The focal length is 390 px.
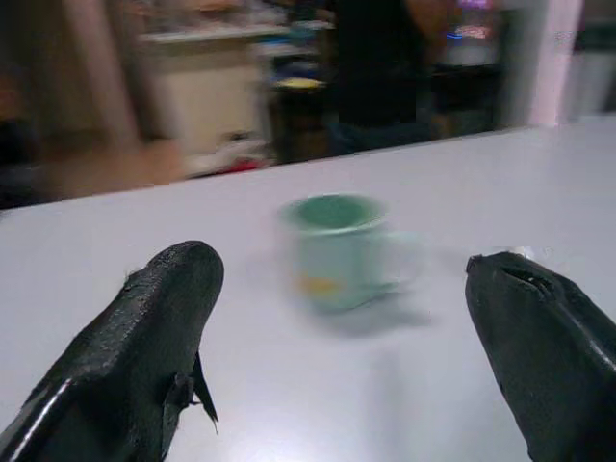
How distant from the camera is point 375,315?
0.321m

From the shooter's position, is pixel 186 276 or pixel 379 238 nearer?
pixel 186 276

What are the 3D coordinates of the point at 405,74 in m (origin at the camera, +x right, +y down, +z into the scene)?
(0.236, -0.388, 0.977)

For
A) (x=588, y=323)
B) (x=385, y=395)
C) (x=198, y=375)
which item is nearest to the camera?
(x=588, y=323)

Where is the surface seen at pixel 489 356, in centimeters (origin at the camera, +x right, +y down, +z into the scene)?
(4.2, 2.9, 9.1)

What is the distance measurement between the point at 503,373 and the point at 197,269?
0.230 ft

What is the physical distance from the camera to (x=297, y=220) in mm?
332

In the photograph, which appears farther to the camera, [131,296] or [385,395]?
[385,395]

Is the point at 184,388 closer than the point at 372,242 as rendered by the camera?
Yes

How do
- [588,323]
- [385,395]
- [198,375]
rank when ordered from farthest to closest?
[385,395] > [198,375] > [588,323]

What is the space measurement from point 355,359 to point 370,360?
10 mm

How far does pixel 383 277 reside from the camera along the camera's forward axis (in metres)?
0.335

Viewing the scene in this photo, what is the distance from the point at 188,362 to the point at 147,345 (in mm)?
18

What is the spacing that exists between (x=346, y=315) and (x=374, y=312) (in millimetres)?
24

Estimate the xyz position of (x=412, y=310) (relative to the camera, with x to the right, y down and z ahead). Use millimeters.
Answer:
(83, 66, 324)

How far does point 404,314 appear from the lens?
0.320 m

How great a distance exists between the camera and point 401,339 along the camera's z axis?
297mm

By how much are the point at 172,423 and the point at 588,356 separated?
0.236 ft

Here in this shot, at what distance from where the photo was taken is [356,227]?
28.5 centimetres

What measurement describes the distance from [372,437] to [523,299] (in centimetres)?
18.4

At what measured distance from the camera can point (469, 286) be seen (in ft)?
0.333

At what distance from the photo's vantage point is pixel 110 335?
61 mm

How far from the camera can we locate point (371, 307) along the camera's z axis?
0.329 meters
